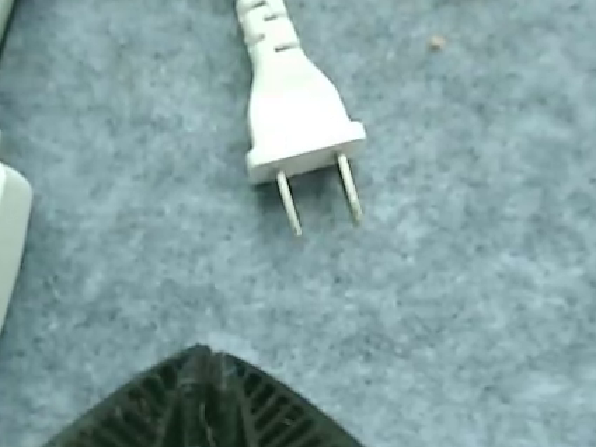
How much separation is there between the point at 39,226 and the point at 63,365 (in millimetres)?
29

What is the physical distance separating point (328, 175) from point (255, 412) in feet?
0.175

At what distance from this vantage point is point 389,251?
0.134 metres

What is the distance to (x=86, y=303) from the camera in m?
0.127

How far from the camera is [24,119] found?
5.18 inches

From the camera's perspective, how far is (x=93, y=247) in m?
0.128

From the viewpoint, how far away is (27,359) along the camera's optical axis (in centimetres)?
12.4

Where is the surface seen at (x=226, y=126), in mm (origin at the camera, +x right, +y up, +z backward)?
(-15, 21, -135)

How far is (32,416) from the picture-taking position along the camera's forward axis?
0.401ft

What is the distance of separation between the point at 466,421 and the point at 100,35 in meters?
0.112

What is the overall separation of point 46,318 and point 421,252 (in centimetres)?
7.9

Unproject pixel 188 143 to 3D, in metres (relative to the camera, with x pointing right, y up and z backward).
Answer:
(-0.023, 0.017, -0.133)

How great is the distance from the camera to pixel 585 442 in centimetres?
13.3

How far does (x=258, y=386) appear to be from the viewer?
0.365ft

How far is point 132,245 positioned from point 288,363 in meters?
0.040

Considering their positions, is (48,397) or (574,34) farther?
(574,34)

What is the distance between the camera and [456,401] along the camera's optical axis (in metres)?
0.131

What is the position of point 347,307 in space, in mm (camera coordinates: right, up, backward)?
(10, -17, -132)

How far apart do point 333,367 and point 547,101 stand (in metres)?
0.073
